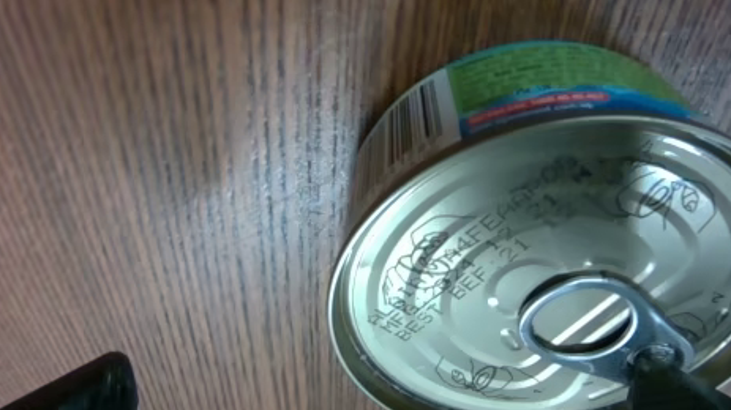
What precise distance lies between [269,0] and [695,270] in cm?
8.9

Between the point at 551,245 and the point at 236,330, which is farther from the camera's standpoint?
the point at 236,330

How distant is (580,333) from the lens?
0.093 meters

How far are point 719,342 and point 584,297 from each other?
0.036 metres

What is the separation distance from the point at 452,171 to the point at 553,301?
31 millimetres

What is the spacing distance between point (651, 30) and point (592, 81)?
0.83 inches

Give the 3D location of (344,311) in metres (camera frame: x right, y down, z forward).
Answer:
(-0.004, 0.020, 0.096)

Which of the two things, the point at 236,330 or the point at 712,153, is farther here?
the point at 236,330

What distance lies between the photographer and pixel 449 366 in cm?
10.4

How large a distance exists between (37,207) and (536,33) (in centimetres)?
11.4

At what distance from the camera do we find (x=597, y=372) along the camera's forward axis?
3.76 inches

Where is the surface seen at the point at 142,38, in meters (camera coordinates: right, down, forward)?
(-0.040, -0.030, 0.093)

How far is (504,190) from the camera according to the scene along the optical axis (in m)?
0.080

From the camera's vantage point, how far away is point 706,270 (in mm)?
90

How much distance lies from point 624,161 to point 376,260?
0.043m

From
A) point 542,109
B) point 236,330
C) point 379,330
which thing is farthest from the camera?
point 236,330

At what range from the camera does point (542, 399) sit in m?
0.110

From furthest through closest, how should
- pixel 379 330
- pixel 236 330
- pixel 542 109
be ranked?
pixel 236 330 → pixel 379 330 → pixel 542 109

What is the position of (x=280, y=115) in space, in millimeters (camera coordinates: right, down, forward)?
(-17, -18, 101)

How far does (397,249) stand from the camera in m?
0.087

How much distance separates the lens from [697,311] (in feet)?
0.311

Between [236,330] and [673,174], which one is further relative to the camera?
[236,330]

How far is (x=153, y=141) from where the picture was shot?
0.348 feet
